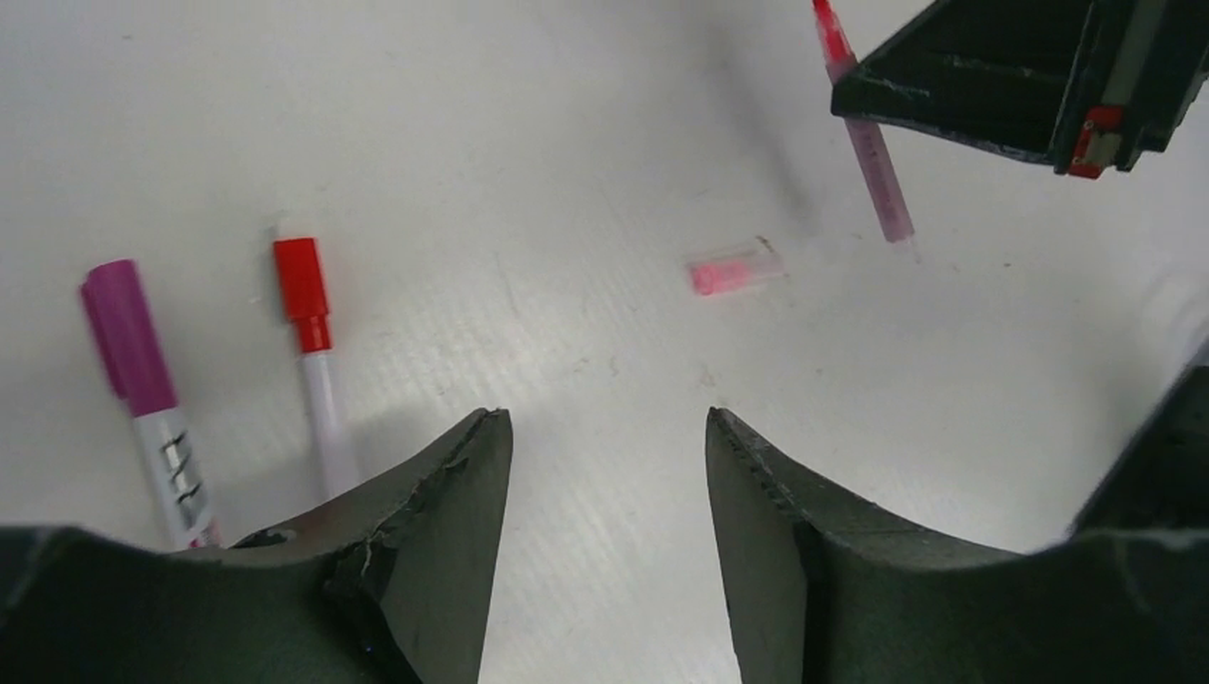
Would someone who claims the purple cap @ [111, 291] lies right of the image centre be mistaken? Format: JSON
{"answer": "yes"}
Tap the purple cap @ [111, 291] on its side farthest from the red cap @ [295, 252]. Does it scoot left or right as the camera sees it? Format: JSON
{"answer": "right"}
